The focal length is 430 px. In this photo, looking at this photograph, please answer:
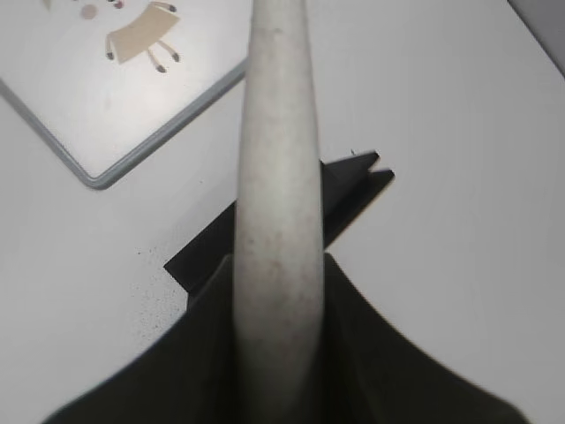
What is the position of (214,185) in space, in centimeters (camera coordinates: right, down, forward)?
(-5.8, -0.9, 36.5)

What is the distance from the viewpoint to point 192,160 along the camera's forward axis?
1.185 feet

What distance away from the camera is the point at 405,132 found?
39.7cm

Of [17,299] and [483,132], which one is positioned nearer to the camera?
[17,299]

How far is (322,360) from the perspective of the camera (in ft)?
0.299

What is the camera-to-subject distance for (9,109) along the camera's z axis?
0.334 metres

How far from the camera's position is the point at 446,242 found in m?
0.405

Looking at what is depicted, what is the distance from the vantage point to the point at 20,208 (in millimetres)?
337

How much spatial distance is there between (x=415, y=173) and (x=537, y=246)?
0.475 ft

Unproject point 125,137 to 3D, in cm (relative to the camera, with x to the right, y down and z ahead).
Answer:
(-12.6, -4.6, 34.6)

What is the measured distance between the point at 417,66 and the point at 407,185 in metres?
0.109

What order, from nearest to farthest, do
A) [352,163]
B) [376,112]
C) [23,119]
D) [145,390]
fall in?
[145,390] → [352,163] → [23,119] → [376,112]

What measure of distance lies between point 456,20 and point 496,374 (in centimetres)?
33.6

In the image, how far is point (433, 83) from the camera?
1.319 ft

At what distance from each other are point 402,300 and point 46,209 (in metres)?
0.310

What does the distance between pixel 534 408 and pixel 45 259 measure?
465 millimetres

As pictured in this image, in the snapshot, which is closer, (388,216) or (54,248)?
(54,248)

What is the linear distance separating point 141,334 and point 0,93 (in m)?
0.216

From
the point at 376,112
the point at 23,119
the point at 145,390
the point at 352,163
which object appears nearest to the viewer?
the point at 145,390

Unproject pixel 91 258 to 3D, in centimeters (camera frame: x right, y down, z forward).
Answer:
(-15.3, 5.0, 34.7)

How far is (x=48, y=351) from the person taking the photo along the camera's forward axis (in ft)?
1.119

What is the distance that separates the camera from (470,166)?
410 mm
